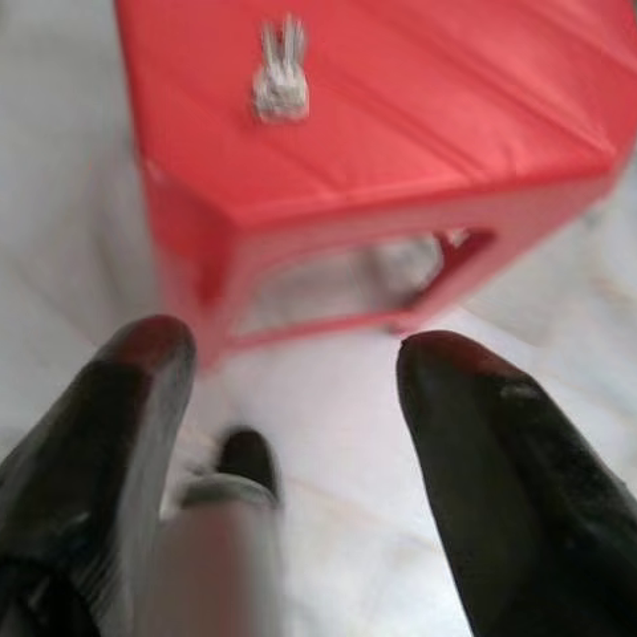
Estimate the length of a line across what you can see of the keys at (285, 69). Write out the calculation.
Real size ≈ 2.2 cm
Edge pixels: (256, 69), (304, 69)
Apparent size = 304 - 256 = 48 px
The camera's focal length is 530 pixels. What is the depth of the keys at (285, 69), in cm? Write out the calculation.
Distance = focal length × real size / apparent size = 530 × 2.2 / 48 = 24.3 cm
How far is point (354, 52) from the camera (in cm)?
25.2
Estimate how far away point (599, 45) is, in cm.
26.4
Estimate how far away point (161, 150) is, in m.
0.24
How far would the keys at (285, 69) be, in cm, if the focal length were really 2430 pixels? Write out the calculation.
Distance = focal length × real size / apparent size = 2430 × 2.2 / 48 = 111.4 cm
